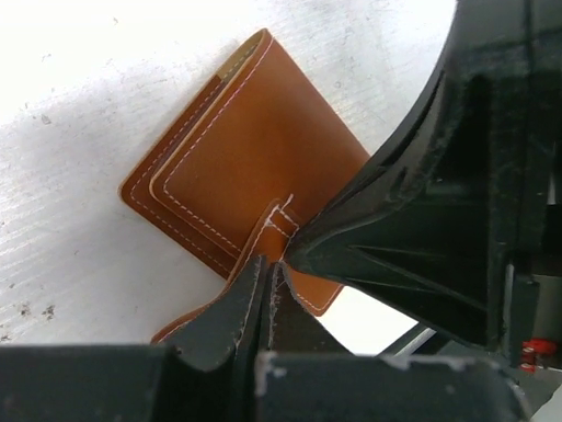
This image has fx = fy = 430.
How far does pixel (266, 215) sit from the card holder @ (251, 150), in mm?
~25 mm
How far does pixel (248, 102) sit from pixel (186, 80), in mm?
~25 mm
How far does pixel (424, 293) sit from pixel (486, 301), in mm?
~28 mm
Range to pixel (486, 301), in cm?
~11.8 cm
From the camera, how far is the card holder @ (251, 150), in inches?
~6.2 in
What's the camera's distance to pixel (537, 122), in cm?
~6.9 cm
